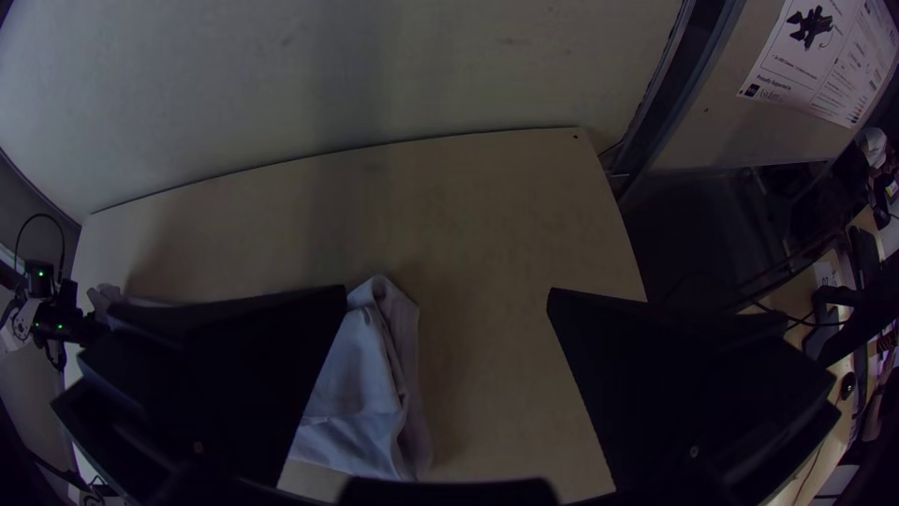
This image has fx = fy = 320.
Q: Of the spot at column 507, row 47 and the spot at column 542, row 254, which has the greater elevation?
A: the spot at column 507, row 47
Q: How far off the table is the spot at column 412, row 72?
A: 10.6 cm
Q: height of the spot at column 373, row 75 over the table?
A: 10.8 cm
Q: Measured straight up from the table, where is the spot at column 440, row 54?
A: 12.8 cm
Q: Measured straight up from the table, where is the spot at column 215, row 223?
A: 0.0 cm
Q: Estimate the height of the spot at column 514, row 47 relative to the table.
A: 13.2 cm
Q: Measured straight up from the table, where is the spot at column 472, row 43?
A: 13.9 cm
